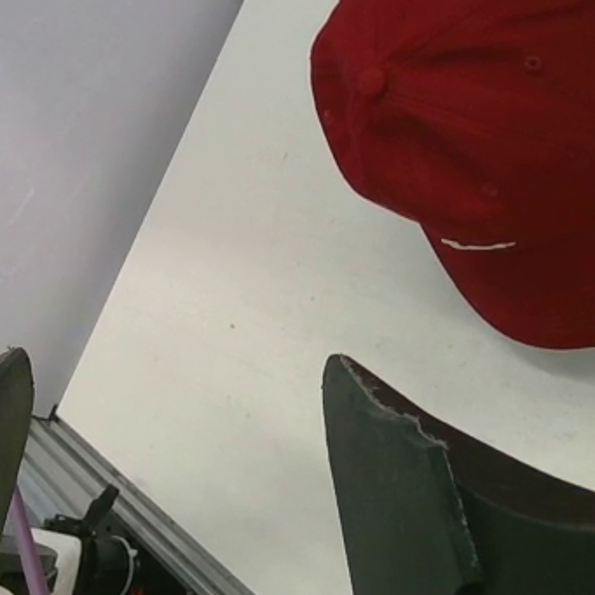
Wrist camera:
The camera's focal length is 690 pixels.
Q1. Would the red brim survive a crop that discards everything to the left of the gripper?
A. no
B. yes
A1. B

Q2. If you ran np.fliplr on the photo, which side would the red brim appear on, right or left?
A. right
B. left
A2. B

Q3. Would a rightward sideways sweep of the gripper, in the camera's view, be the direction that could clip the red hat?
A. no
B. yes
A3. B

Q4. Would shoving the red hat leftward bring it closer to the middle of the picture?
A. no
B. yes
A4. B

